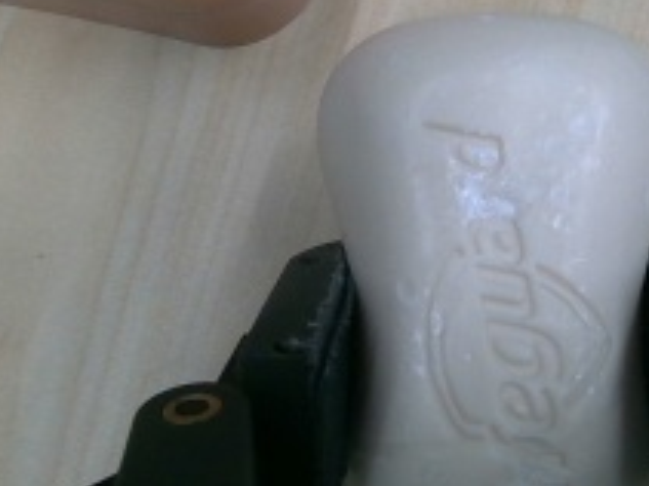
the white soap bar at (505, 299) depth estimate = 7 cm.
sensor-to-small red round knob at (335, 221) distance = Not in the image.
